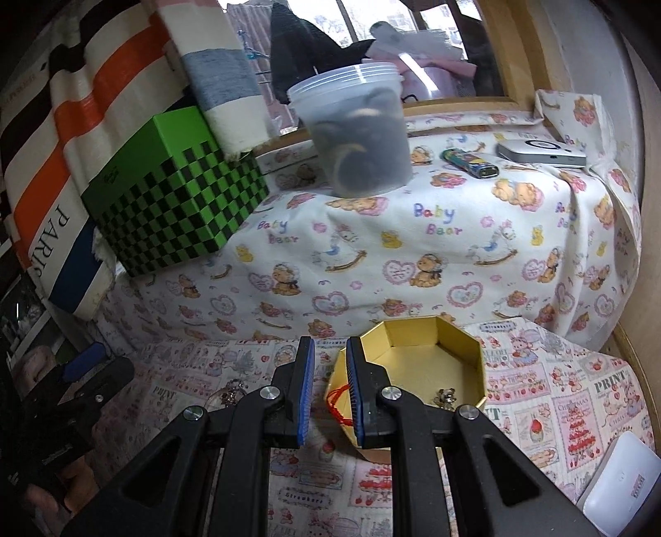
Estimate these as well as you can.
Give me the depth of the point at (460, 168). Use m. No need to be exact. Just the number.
0.19
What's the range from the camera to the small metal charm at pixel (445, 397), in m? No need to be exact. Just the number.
0.17
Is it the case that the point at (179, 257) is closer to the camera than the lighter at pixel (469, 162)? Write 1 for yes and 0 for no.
0
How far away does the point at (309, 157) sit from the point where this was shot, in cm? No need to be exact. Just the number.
27
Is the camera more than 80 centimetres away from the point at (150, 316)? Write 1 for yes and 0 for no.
0
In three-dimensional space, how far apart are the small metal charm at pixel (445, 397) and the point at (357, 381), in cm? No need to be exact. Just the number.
13
